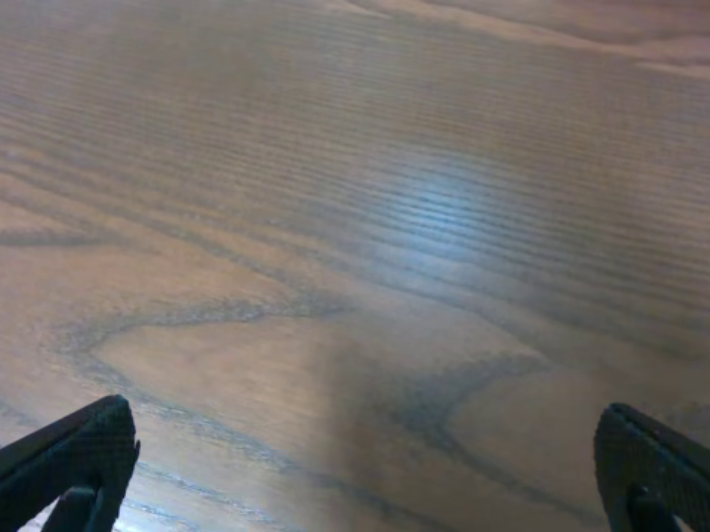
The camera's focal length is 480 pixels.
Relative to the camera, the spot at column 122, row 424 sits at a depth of 92 millimeters.
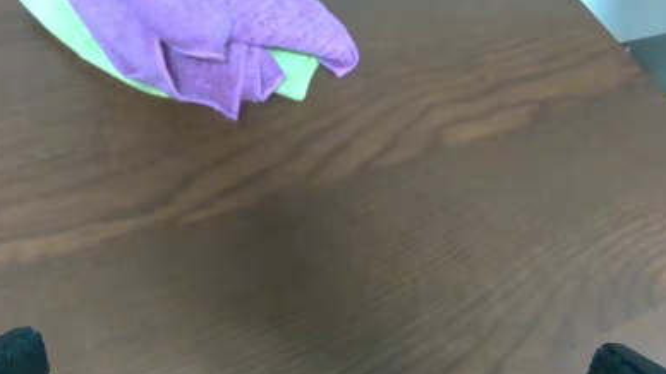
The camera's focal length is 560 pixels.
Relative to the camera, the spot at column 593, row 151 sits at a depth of 504 millimeters.
